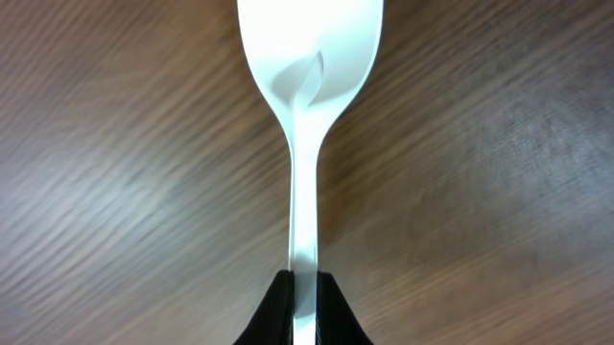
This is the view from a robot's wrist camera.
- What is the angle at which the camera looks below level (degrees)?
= 71
